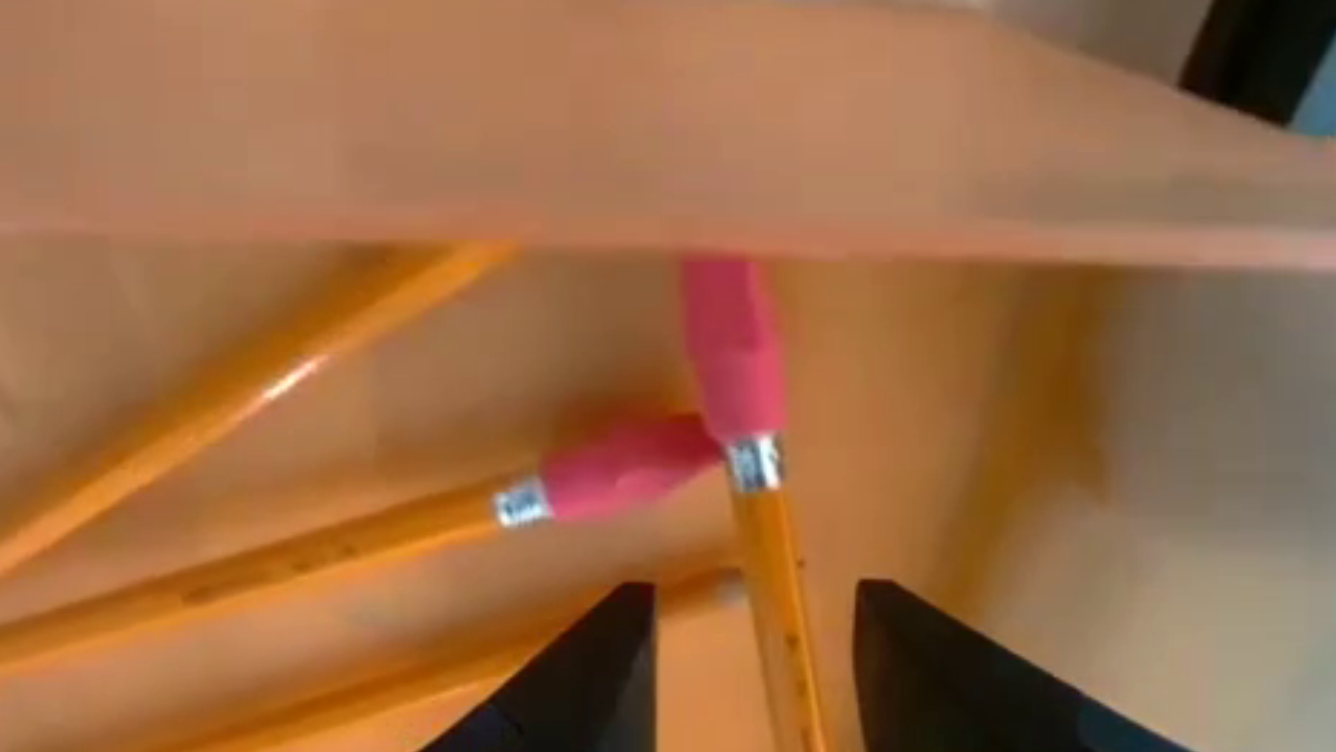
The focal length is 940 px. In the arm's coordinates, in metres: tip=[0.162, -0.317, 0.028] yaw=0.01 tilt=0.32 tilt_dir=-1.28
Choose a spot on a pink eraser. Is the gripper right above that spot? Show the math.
Pink eraser: pixel (626, 468)
Where the gripper would land: (751, 522)
Gap right in the picture ≈ -0.016 m
Gap up in the picture ≈ 0.002 m
Picture right, in the arm's axes = (cos(yaw), sin(yaw)) = (cos(0.01), sin(0.01)) = (1.000, 0.010)
Picture up, in the arm's axes = (-sin(yaw), cos(yaw)) = (-0.010, 1.000)
Move = gap right × picture right + gap up × picture up = -0.016 × (1.000, 0.010) + 0.002 × (-0.010, 1.000) = (-0.016, 0.002) m
New position = tip + move = (0.162, -0.317) + (-0.016, 0.002) = (0.146, -0.315) m
Distance to move = √((-0.016)² + 0.002²) = 0.016 m
Lined up (within 0.02 m)? 0.016 < 0.02, so yes
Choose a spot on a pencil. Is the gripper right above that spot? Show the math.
Pencil: pixel (735, 361)
Where the gripper would land: (751, 522)
Gap right in the picture ≈ -0.003 m
Gap up in the picture ≈ 0.021 m
Picture right, in the arm's axes = (cos(yaw), sin(yaw)) = (cos(0.01), sin(0.01)) = (1.000, 0.010)
Picture up, in the arm's axes = (-sin(yaw), cos(yaw)) = (-0.010, 1.000)
Move = gap right × picture right + gap up × picture up = -0.003 × (1.000, 0.010) + 0.021 × (-0.010, 1.000) = (-0.003, 0.021) m
New position = tip + move = (0.162, -0.317) + (-0.003, 0.021) = (0.159, -0.296) m
Distance to move = √((-0.003)² + 0.021²) = 0.021 m
Lined up (within 0.02 m)? 0.021 ≥ 0.02, so no
